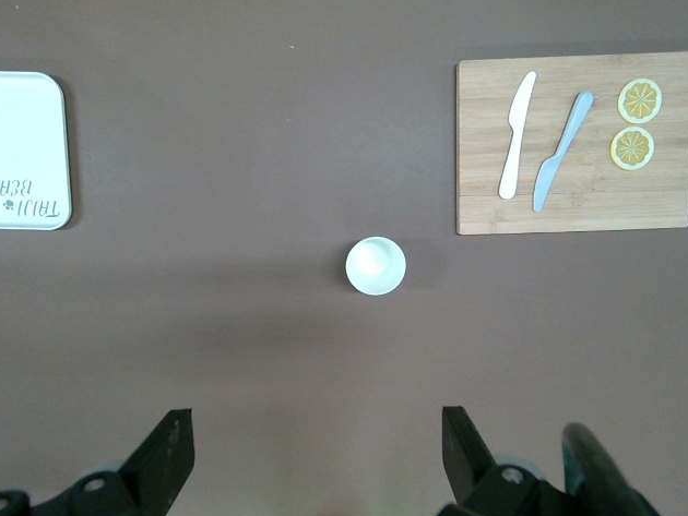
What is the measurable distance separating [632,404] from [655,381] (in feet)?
0.16

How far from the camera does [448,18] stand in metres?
0.58

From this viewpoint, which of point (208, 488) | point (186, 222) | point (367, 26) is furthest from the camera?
point (208, 488)

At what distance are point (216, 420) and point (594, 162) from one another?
0.68m

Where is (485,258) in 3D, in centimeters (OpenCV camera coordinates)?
(20.9, 0.0, 62.4)

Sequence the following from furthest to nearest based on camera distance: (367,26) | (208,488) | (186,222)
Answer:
(208,488) → (186,222) → (367,26)

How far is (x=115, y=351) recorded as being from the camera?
65.1cm

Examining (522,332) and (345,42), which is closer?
(345,42)

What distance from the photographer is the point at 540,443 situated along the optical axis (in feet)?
2.17

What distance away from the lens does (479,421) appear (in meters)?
0.66

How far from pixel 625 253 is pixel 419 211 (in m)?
0.31

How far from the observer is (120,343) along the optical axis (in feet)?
2.13

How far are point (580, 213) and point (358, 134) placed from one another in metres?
0.34

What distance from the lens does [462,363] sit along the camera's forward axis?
0.65 meters

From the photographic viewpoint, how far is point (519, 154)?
0.59 metres

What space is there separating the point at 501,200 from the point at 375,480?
1.573 ft

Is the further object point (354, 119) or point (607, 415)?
point (607, 415)

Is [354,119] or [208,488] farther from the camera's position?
[208,488]

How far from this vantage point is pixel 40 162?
61.0 centimetres

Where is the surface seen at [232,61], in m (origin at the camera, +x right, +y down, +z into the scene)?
(-0.157, -0.276, 0.592)

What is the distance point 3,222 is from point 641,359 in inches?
38.76

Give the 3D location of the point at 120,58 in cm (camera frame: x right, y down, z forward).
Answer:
(-31.5, -28.2, 59.3)

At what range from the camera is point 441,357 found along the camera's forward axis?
64.5cm
